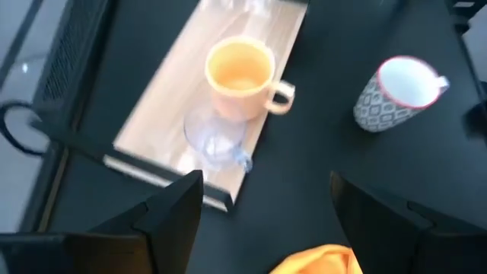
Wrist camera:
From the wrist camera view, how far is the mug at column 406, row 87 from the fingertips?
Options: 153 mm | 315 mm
315 mm
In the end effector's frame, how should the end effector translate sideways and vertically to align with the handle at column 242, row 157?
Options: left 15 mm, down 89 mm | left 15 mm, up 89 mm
left 15 mm, down 89 mm
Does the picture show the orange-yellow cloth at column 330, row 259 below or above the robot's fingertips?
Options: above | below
below
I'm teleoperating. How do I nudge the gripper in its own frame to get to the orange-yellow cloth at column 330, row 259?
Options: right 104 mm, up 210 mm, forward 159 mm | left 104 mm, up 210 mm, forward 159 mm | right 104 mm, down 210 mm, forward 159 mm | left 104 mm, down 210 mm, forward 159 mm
right 104 mm, down 210 mm, forward 159 mm
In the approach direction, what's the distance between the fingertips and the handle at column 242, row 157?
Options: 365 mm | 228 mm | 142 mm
228 mm
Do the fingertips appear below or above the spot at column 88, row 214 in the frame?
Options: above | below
above
